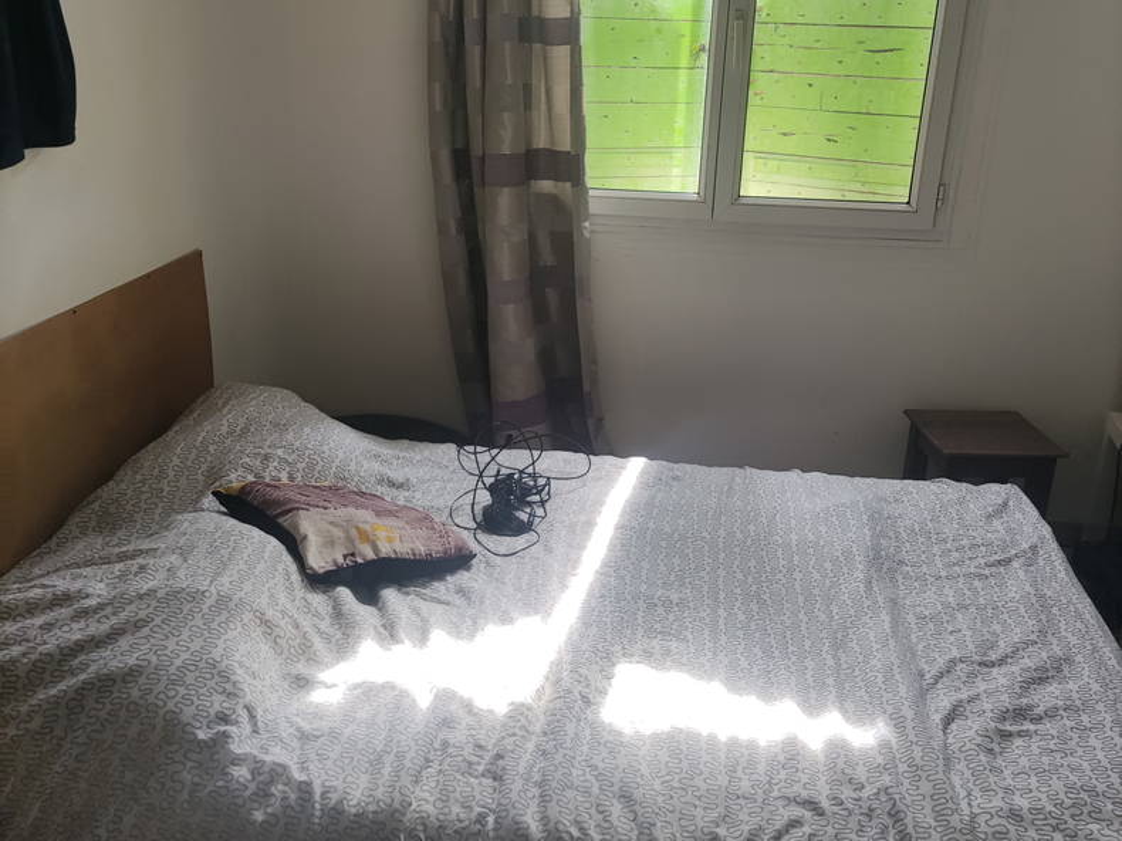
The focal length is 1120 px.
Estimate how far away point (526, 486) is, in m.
2.356
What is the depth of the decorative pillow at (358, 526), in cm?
223.7
